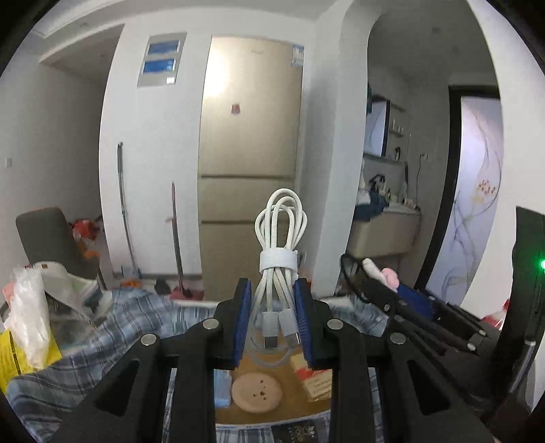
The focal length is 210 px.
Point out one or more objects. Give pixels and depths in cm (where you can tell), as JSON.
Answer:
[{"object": "blue plaid cloth", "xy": [119, 324], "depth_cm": 31.3}, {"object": "plastic bag", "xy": [27, 314]}, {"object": "blue pack", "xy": [221, 388], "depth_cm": 24.5}, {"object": "coiled white cable", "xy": [273, 239]}]

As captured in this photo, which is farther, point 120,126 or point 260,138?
point 120,126

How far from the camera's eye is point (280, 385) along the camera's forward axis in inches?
11.21

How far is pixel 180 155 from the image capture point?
4.464 ft

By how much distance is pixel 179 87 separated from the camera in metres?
1.17

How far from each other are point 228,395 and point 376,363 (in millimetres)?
287

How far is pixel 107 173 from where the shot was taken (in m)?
1.24

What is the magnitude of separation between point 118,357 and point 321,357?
1.271ft

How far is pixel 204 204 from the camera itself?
3.462ft

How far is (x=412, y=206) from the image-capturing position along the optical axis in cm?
161.4

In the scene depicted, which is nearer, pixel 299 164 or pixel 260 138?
pixel 260 138

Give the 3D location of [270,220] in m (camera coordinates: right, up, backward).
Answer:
(-0.001, 0.006, -0.134)

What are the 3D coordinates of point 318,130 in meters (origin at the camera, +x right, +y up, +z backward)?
(0.328, 0.708, -1.341)

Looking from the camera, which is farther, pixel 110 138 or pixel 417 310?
pixel 110 138

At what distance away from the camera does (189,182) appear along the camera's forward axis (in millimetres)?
1449

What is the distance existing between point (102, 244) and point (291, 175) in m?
2.52

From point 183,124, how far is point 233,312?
1.57 m

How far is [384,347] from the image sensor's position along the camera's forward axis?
0.204 ft
